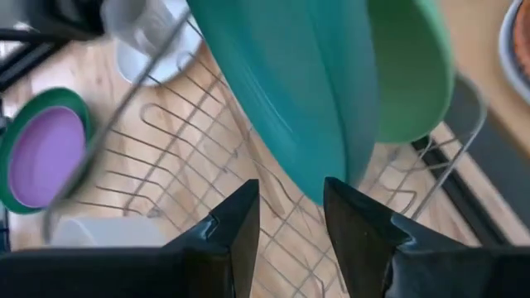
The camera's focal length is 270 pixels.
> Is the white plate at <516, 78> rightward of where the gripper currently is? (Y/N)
Y
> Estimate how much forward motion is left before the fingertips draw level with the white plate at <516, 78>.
8.6 inches
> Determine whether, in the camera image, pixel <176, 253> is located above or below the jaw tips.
below
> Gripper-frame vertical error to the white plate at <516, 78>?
1.0 inches up
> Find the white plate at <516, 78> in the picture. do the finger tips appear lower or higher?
lower
